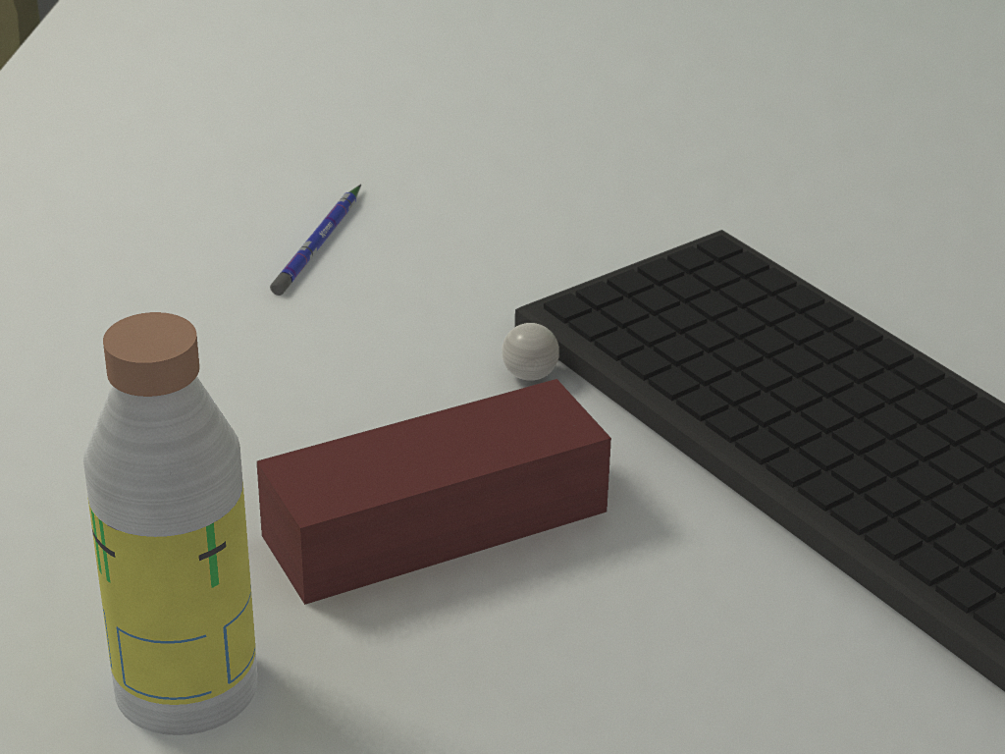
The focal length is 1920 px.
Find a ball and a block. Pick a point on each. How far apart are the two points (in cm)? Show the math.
Ball: at (530, 351), depth: about 85.7 cm
Block: at (432, 489), depth: about 74.4 cm
Difference in the image plane: about 6.8 cm
Depth difference = 85.7 - 74.4 = 11.3 cm
Distance = sqrt(difference in the image plane^2 + depth difference^2) = sqrt(6.8^2 + 11.3^2) = 13.2 cm
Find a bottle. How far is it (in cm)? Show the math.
Pixel: (170, 534)
Opposite edges: (92, 530), (244, 517)
Apparent span = sqrt((244 - 92)^2 + (530 - 517)^2) = 153 px
Physical span: about 5.1 cm
Distance = focal length * physical span / apparent span = 1920 * 5.1 / 153 = 64.0 cm
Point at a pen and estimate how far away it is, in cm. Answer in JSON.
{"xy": [314, 242], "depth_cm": 96.0}
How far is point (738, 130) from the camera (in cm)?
108.4
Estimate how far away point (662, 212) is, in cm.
100.4
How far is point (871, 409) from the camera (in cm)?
83.1
